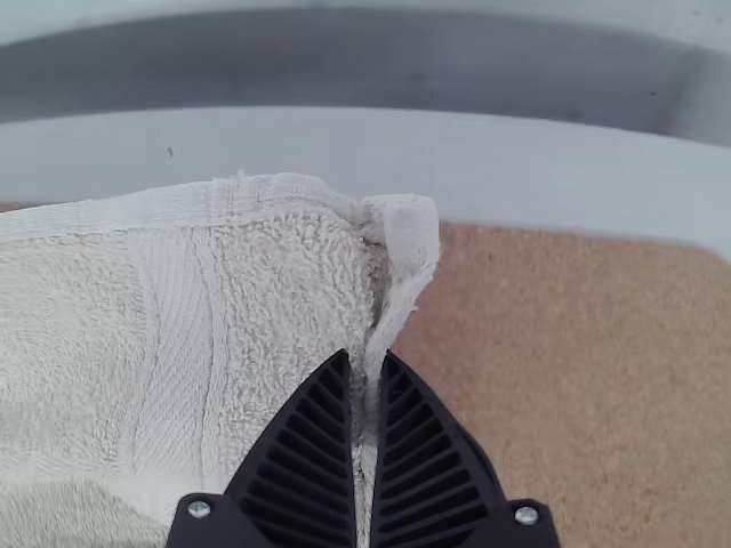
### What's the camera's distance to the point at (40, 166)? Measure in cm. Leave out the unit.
27.7

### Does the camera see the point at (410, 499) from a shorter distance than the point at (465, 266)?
Yes

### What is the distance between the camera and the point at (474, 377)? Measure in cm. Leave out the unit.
22.3

